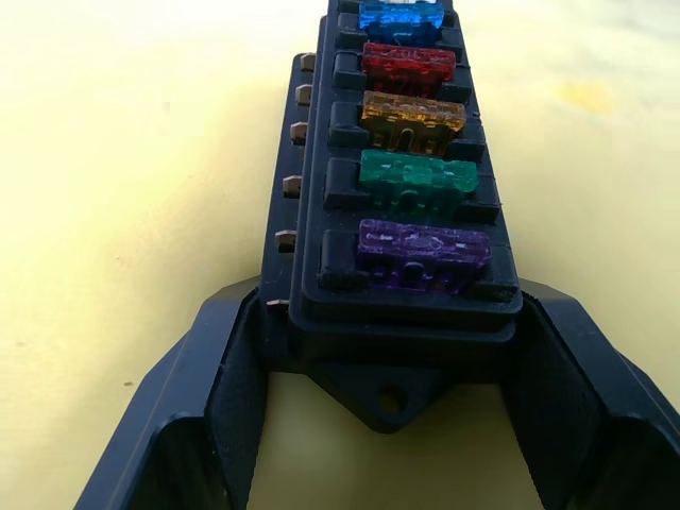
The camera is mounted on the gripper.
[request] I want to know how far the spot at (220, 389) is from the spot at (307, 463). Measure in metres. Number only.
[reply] 0.033
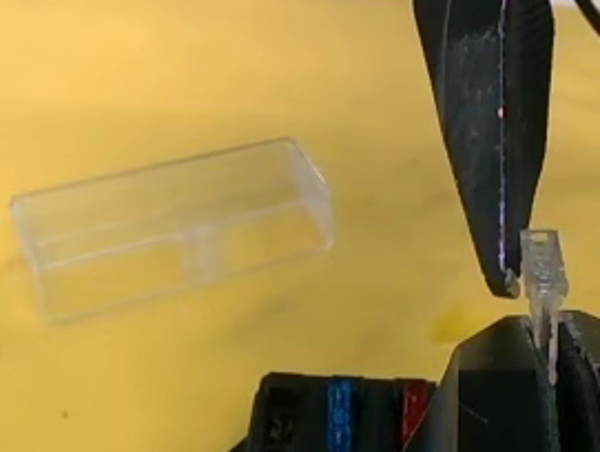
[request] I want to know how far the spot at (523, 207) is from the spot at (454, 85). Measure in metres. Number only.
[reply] 0.019
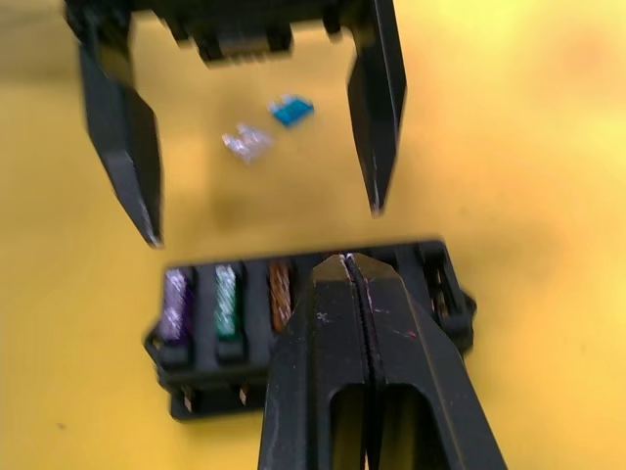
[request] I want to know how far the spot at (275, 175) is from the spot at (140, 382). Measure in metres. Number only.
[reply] 0.099
